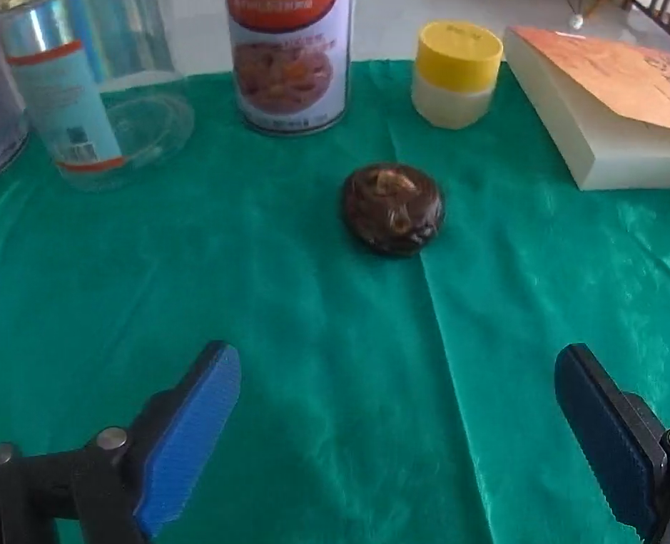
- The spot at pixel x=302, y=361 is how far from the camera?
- Estimated at 0.156 metres.
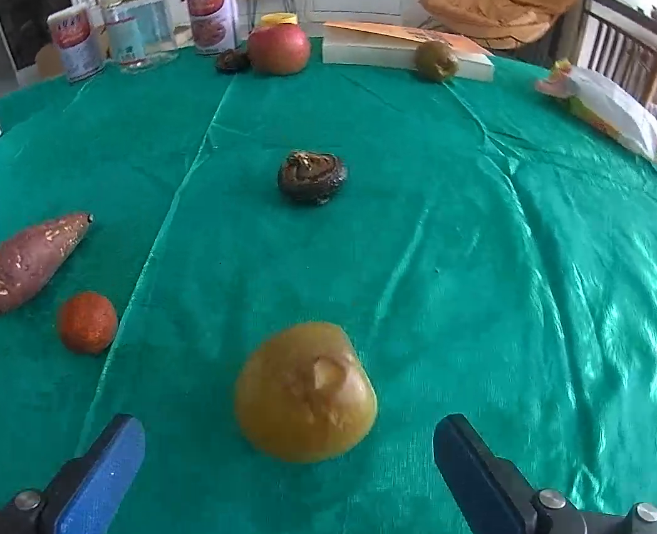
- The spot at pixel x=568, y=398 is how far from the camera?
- Estimated at 0.157 metres.
